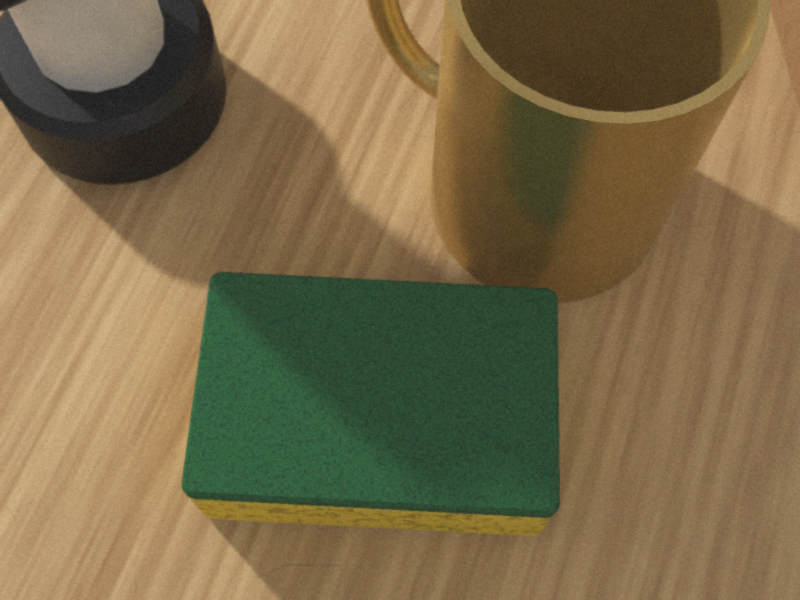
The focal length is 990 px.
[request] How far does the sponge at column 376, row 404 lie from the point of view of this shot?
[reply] 268 mm
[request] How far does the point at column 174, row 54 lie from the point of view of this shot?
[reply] 311 mm
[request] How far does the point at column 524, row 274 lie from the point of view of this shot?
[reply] 301 mm
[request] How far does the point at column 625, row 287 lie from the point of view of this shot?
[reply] 320 mm
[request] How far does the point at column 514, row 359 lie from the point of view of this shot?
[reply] 273 mm
